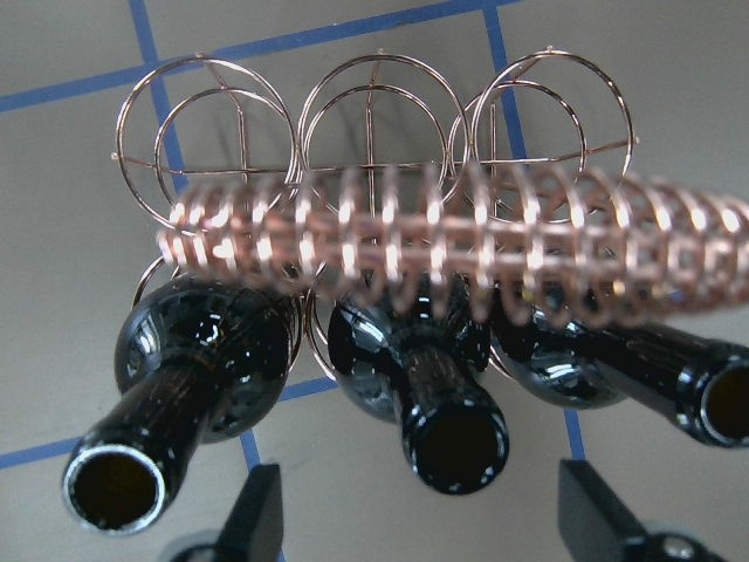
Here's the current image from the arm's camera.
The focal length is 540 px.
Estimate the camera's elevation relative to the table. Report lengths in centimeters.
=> ~38.6 centimetres.
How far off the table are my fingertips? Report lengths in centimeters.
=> ~23.3 centimetres.
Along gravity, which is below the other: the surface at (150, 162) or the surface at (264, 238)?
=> The surface at (150, 162).
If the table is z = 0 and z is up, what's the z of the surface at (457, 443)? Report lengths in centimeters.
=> ~25.1 centimetres.
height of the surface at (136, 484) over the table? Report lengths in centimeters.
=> ~24.7 centimetres.
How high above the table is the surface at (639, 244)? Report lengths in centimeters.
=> ~23.6 centimetres.
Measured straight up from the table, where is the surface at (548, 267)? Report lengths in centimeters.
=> ~23.1 centimetres.
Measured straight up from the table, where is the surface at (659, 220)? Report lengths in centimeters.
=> ~23.4 centimetres.
